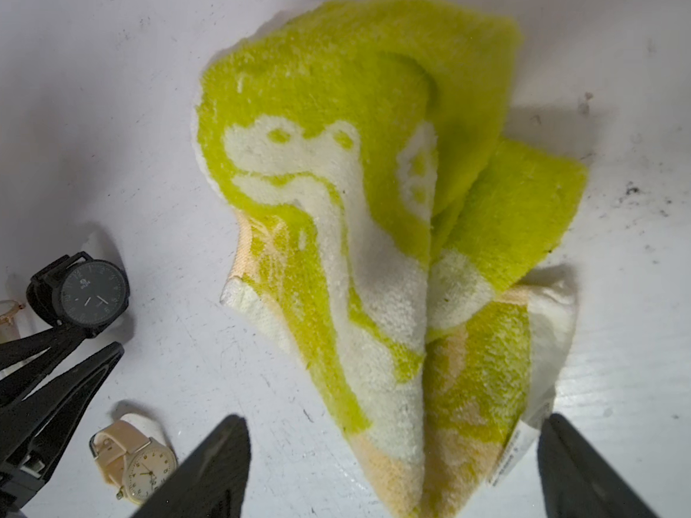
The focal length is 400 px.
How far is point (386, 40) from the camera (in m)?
0.100
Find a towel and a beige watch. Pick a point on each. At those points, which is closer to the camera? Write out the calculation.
Towel: pixel (399, 212), depth ≈ 11.0 cm
Beige watch: pixel (136, 462), depth ≈ 26.6 cm
Comparison: 11.0 < 26.6
Answer: towel
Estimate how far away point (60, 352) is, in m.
0.259
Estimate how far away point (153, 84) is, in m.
0.235
